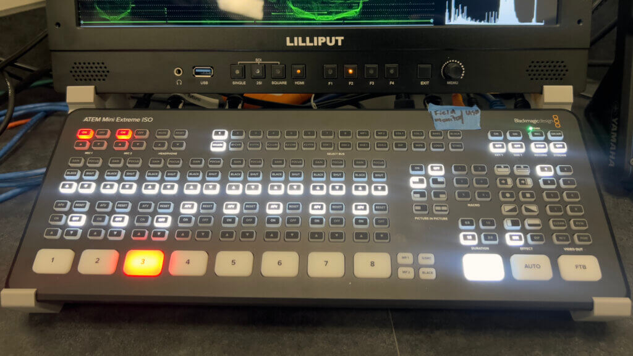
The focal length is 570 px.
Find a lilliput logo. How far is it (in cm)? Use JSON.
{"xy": [314, 41], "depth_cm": 42.1}
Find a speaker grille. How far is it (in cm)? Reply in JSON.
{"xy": [547, 70], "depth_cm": 41.9}
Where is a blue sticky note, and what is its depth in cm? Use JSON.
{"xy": [455, 117], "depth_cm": 40.0}
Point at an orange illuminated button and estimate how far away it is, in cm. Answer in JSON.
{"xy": [143, 262], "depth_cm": 35.0}
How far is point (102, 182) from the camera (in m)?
0.382
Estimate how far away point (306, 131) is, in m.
0.401
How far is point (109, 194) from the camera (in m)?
0.375
